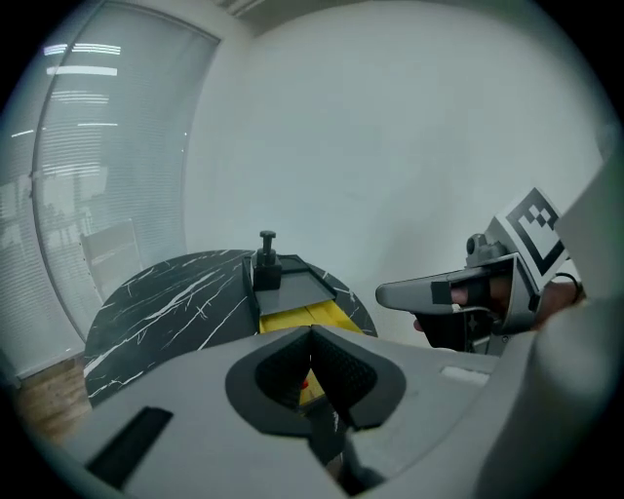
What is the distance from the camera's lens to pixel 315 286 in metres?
0.414

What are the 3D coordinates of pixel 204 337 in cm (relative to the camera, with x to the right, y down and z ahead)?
(-23.5, 19.1, 24.9)

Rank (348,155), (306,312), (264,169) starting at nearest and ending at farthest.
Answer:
(306,312), (348,155), (264,169)

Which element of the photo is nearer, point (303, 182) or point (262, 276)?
point (262, 276)

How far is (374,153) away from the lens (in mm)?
524

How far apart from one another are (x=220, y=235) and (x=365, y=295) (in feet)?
3.485

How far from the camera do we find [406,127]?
43.7cm

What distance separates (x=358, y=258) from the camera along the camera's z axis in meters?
0.647

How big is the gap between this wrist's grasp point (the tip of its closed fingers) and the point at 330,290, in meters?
0.294

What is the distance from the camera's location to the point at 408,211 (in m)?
0.522

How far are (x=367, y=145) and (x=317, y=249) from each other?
0.525m

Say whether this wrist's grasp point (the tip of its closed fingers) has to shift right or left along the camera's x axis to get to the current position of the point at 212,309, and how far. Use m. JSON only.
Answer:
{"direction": "left", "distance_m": 0.273}

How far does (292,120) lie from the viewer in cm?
63.2

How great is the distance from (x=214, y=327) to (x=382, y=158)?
79.8 centimetres

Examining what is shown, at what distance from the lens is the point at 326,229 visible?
688mm

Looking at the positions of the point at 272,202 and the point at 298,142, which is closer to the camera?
the point at 298,142

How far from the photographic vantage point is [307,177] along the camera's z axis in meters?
0.675

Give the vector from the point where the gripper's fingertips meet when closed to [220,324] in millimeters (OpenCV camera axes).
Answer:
(-226, 124, 186)

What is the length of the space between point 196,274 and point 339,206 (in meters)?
0.645

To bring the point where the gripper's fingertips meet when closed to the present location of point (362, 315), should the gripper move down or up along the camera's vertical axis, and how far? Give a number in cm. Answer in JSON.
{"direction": "down", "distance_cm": 14.3}

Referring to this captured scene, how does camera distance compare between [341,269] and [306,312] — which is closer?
[306,312]

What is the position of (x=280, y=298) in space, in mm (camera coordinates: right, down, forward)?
(-77, 117, 338)

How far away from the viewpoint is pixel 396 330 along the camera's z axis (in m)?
0.609

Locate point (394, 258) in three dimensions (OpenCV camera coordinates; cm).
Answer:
(34.9, 3.8, 57.9)

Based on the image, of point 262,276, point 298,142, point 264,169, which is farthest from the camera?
point 264,169

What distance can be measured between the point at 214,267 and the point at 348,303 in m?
0.525

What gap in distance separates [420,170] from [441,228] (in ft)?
0.809
